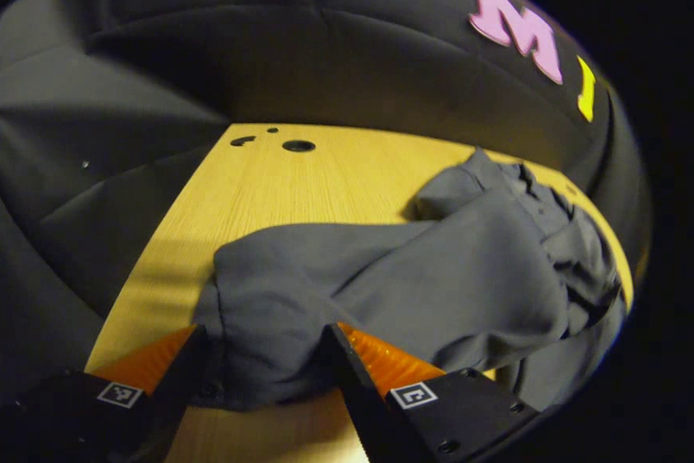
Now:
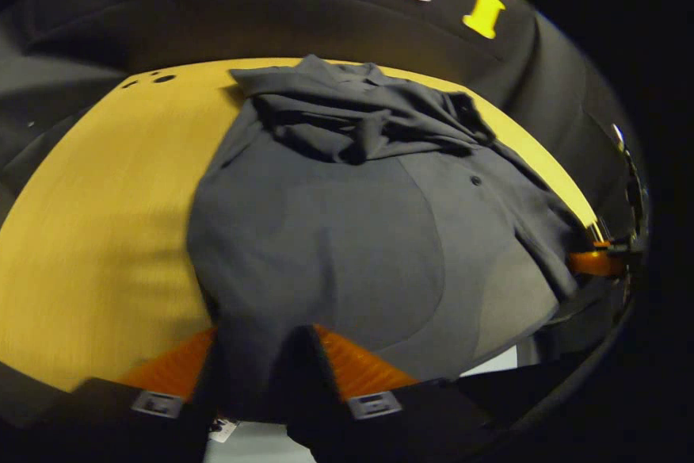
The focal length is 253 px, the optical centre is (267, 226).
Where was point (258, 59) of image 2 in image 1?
[403, 137]
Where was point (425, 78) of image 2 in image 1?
[536, 173]
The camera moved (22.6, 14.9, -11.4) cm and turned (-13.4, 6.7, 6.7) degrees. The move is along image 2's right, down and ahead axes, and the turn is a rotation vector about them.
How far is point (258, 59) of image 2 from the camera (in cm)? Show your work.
Match in image 1: (403, 137)
Lens distortion: too large to triangulate
Depth: about 51.8 cm
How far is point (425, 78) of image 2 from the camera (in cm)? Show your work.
Match in image 1: (536, 173)
Lens distortion: too large to triangulate
Depth: about 52.7 cm
